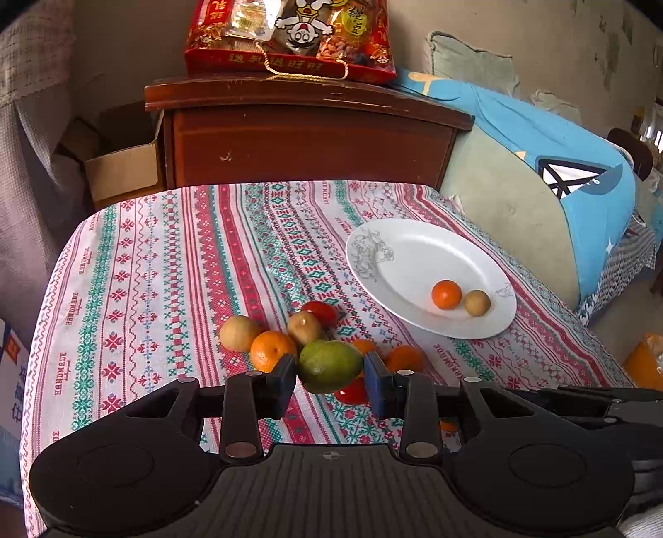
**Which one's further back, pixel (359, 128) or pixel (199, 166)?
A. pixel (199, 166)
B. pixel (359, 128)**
B.

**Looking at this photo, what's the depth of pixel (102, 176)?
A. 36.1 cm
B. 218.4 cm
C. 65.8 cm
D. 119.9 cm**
A.

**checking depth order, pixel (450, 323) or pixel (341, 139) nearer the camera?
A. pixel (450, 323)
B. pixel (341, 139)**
A.

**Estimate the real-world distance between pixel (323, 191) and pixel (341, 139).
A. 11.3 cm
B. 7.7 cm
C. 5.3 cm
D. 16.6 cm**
B.

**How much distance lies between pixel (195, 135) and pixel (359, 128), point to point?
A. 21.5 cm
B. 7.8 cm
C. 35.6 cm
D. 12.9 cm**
A.

